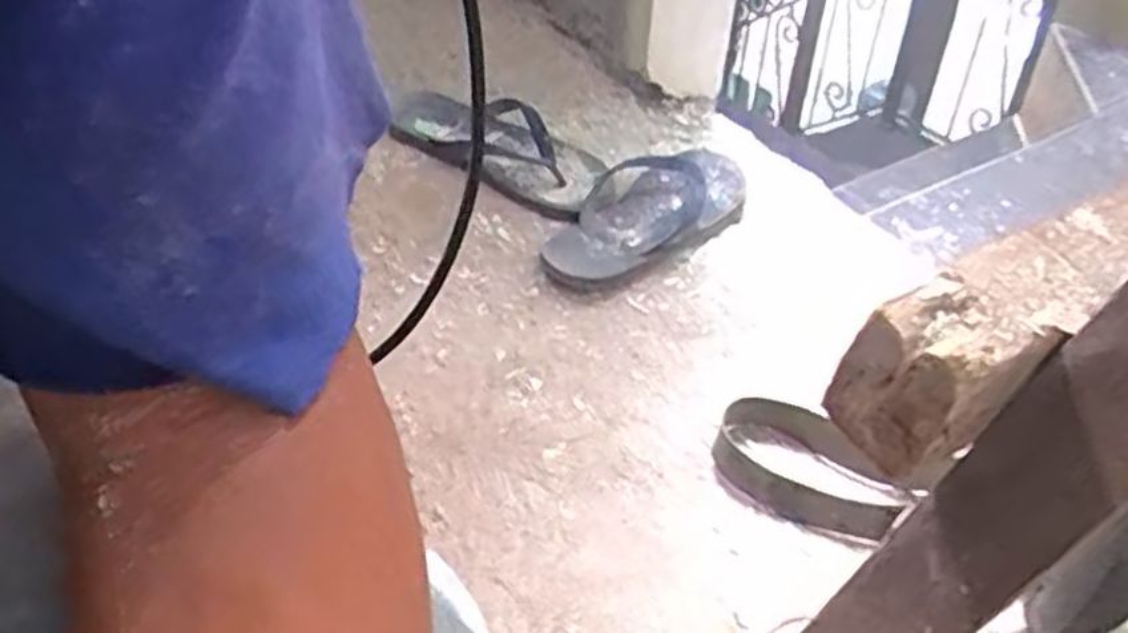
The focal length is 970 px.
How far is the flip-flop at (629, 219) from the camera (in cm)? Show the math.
Edge pixels: (542, 266), (738, 165)
True size ~ 22.0 cm
Size in the image = sqrt((738 - 542)**2 + (266 - 165)**2) = 220 px
Distance = focal length * true size / size in the image = 970 * 22.0 / 220 = 97.0 cm
